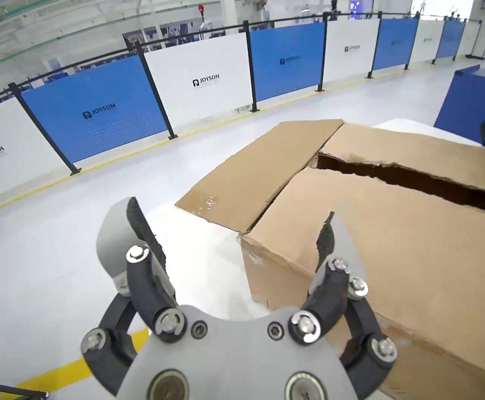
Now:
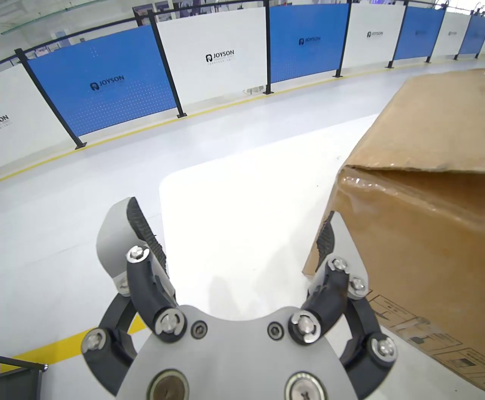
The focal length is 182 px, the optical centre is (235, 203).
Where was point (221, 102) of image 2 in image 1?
[210, 122]
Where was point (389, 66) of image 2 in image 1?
[369, 77]
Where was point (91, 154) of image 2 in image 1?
[86, 179]
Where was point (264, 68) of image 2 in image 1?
[249, 88]
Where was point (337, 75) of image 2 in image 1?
[319, 90]
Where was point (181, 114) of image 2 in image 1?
[172, 136]
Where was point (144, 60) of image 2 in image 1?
[134, 88]
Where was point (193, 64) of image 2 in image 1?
[181, 90]
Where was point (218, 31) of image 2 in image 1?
[203, 58]
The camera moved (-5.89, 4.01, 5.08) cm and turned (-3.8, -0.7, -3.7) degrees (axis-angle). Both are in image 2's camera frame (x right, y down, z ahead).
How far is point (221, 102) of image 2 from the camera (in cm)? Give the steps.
Same point in image 1: (210, 122)
Lens distortion: small
Without the rotation = (210, 122) rotated by (3.8, 0.7, 3.7) degrees = (217, 106)
Shift in x = 217 - 221 = -4 px, too small to triangulate
Depth ~ 267.0 cm
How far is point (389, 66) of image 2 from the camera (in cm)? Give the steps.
Same point in image 1: (369, 77)
Lens distortion: too large to triangulate
Depth ~ 331.8 cm
